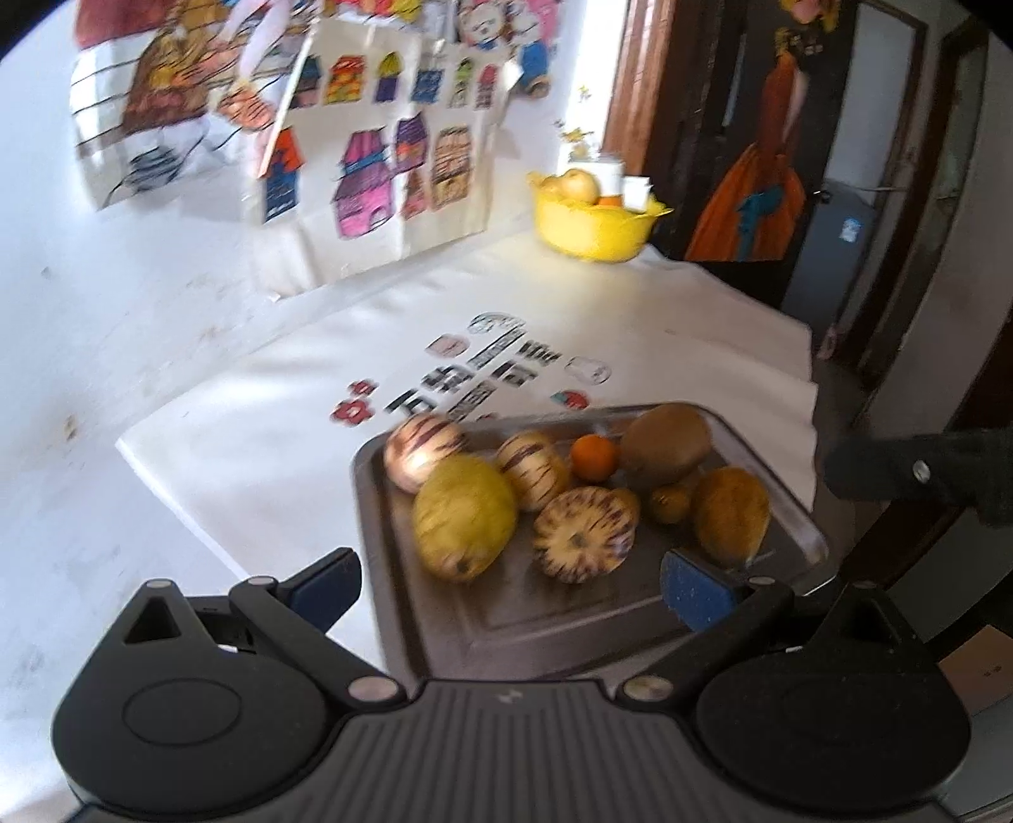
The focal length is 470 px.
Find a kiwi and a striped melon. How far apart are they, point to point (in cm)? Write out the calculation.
Kiwi: pixel (666, 441), depth ≈ 29.3 cm
Striped melon: pixel (427, 438), depth ≈ 26.7 cm
Offset in the image plane ≈ 14.8 cm
Depth offset = 29.3 - 26.7 = 2.6 cm
Straight-line distance = √(offset in the image plane² + depth offset²) = √(14.8² + 2.6²) = 15.0 cm
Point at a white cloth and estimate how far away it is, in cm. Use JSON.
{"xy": [247, 455], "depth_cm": 29.6}
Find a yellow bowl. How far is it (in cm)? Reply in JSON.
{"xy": [589, 232], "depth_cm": 59.6}
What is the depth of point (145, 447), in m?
0.28
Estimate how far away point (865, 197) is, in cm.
163.8
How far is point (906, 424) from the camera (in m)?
1.07
